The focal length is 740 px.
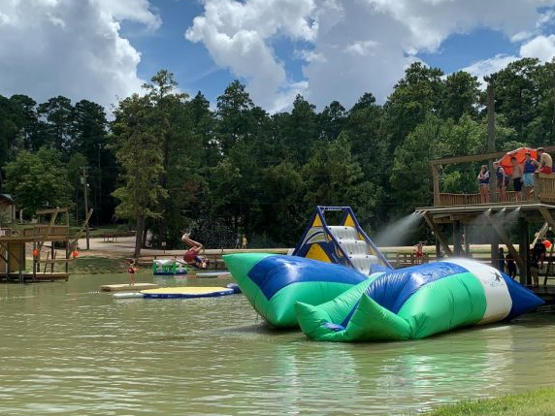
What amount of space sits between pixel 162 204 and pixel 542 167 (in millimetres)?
52470

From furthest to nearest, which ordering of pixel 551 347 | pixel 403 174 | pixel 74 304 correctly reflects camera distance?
1. pixel 403 174
2. pixel 74 304
3. pixel 551 347

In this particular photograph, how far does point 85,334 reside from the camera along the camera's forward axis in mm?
20065

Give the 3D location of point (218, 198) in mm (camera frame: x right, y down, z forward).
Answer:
(-6112, -1011, 76713)

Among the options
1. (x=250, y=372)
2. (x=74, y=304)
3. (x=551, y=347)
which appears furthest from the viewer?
(x=74, y=304)

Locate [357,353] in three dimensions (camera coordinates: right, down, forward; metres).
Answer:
(1.64, 2.98, 15.06)

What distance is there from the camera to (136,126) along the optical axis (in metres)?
67.9

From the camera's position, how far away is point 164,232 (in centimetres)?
7423

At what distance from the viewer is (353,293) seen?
1849 cm

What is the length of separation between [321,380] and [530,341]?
6.72 meters

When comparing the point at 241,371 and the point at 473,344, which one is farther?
the point at 473,344

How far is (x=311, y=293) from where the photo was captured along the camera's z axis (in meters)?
19.5

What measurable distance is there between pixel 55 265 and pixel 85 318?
3331 centimetres

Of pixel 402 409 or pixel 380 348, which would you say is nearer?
pixel 402 409

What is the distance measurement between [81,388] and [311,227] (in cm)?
1619

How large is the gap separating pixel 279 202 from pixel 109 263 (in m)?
22.7

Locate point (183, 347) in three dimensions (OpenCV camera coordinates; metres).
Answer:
(-2.14, 3.19, 16.80)

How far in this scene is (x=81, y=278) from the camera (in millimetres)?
48517

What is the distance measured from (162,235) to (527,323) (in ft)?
185

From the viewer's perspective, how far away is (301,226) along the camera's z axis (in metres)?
74.1

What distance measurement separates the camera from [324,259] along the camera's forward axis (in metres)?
26.7

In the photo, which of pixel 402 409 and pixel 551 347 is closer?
pixel 402 409

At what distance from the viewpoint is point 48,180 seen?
7716 cm
